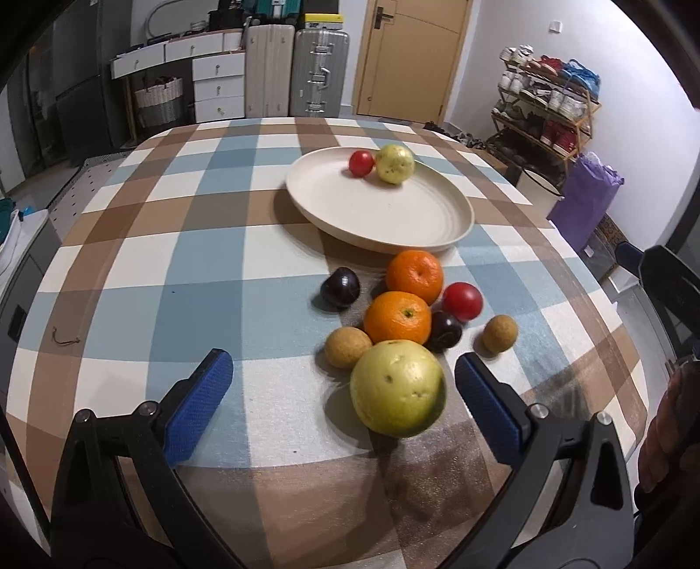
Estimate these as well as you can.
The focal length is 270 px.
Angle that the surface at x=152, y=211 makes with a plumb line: 90 deg
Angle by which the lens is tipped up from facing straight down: 41 deg
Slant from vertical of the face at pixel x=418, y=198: 88 deg
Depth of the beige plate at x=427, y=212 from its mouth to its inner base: 2.5 cm
